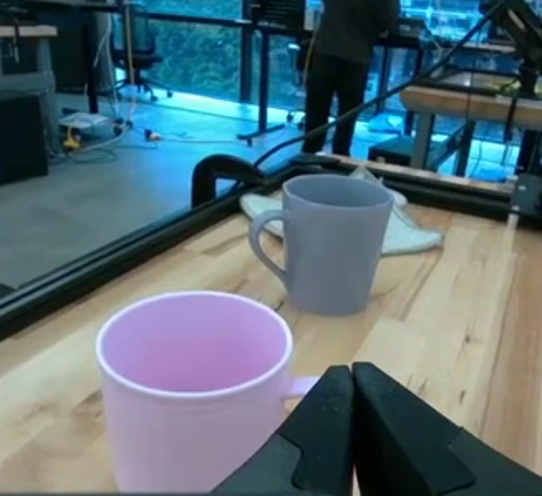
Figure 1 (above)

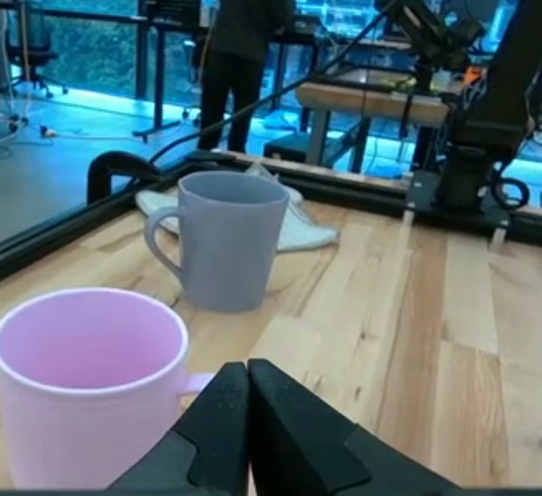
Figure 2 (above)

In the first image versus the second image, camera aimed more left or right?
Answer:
left
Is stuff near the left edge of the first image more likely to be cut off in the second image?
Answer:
yes
